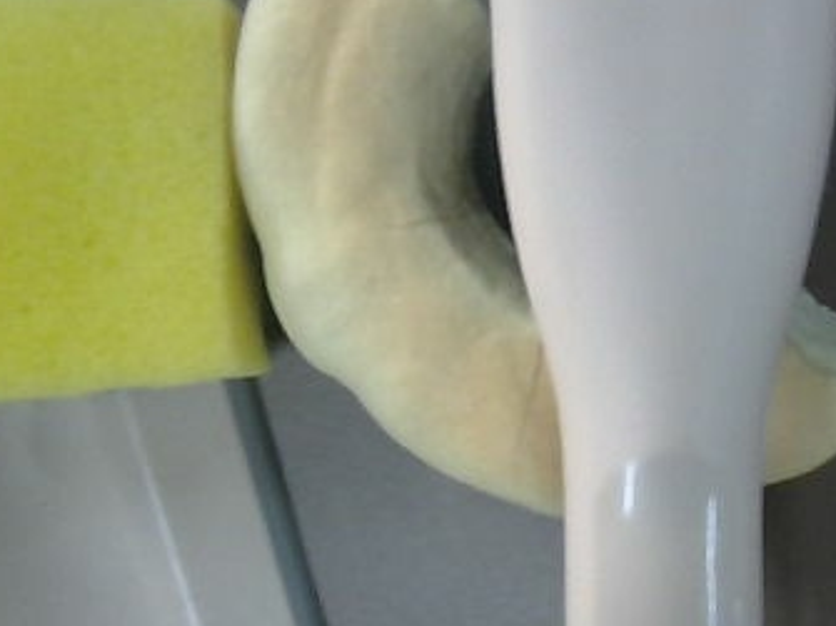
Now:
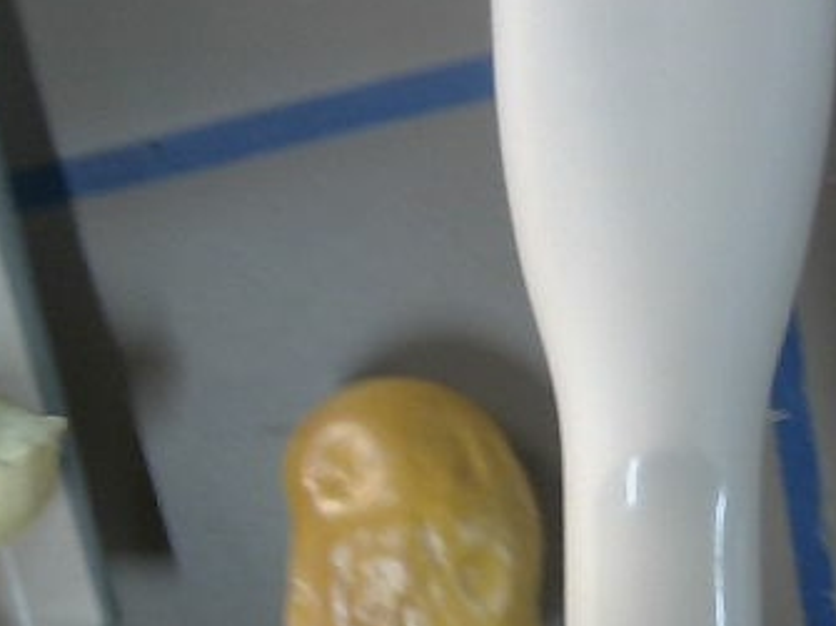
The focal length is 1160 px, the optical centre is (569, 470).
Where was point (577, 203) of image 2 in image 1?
moved
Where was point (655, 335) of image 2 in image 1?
moved
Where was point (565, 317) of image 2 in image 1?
moved
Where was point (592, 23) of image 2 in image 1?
moved
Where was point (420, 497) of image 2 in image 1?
out of view
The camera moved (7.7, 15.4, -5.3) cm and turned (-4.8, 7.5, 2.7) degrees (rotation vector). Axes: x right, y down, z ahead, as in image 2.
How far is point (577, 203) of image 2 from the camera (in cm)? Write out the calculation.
In image 1: it moved, so can't triangulate
Depth ~ 12.7 cm
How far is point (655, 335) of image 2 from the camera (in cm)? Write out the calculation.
In image 1: it moved, so can't triangulate
Depth ~ 12.7 cm
